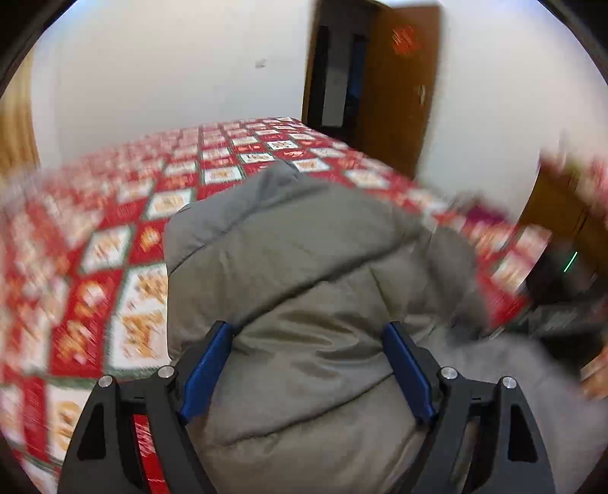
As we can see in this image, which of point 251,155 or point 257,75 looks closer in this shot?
point 251,155

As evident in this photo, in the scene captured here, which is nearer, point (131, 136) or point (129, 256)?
point (129, 256)

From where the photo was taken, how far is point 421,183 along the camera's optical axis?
1.990 metres

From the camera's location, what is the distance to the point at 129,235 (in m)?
0.288

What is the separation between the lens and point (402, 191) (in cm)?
46.8

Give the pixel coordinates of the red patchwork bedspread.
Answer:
(95, 247)

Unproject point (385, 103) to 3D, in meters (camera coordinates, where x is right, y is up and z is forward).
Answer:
(0.820, 1.613, 1.912)

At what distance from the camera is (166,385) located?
2.51 inches

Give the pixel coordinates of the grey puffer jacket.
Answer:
(304, 266)

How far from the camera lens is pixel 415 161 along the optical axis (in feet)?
6.286

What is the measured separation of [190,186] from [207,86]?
1754 mm

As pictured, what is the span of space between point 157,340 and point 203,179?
0.373m

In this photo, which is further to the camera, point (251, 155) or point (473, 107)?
point (473, 107)

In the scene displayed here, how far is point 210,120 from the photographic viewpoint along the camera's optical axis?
5.360 ft

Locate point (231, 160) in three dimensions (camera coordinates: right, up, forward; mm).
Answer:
(-193, 258, 544)

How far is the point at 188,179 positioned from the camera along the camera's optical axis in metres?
0.449

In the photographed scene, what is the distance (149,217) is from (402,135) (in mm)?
2284

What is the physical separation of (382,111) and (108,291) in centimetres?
262.4

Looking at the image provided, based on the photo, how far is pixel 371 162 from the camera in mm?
606
